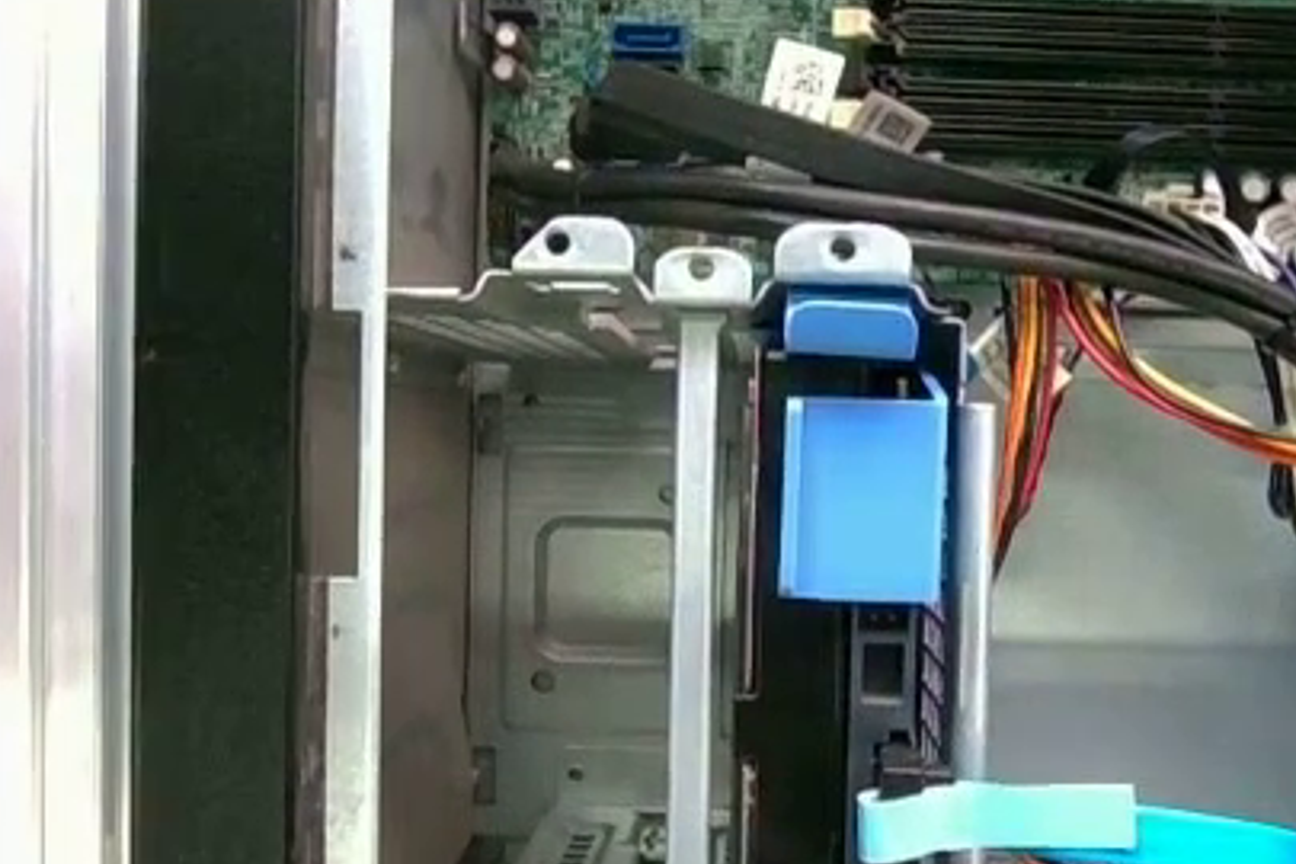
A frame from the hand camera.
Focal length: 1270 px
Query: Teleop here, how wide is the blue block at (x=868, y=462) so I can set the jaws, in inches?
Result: Approximately 0.8 in
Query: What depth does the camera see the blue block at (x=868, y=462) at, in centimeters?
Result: Approximately 16.3 cm
